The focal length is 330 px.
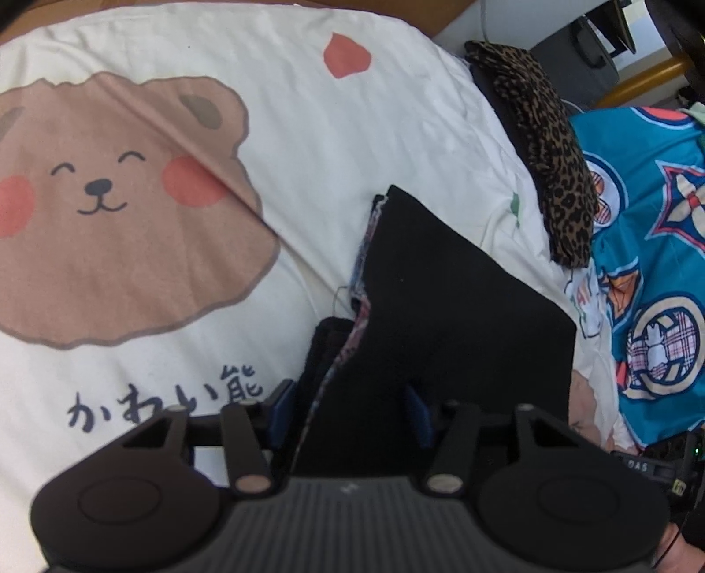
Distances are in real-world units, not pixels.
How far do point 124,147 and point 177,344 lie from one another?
0.115 meters

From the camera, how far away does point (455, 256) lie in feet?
0.632

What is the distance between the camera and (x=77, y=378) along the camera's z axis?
0.344ft

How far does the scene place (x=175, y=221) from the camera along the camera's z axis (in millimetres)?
143

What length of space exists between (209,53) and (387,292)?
22.1 centimetres

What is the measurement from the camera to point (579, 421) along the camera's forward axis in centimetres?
30.1

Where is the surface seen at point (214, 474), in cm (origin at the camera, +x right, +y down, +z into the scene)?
(-6.1, 7.4, 12.2)

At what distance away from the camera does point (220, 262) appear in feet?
0.498

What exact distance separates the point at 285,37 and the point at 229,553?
331 millimetres

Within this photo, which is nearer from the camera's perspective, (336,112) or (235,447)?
(235,447)

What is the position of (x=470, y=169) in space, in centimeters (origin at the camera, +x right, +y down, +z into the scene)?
(12.0, -13.7, 28.4)

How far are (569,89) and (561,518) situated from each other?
3.319 ft

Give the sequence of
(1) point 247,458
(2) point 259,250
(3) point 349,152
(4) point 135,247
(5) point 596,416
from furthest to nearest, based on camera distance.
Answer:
1. (5) point 596,416
2. (3) point 349,152
3. (2) point 259,250
4. (4) point 135,247
5. (1) point 247,458

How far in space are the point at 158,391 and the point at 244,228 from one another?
9.3cm

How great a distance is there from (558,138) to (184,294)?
1.421 feet

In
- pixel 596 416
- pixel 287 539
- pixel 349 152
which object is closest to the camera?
pixel 287 539

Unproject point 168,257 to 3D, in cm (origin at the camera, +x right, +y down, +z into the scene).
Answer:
(-8.8, -2.5, 13.9)

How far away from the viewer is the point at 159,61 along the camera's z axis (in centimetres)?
14.6

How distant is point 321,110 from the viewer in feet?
0.684

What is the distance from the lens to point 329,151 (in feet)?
0.665

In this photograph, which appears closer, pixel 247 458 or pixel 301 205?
pixel 247 458

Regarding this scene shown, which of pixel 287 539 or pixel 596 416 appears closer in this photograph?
pixel 287 539

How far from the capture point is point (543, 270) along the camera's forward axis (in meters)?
0.306
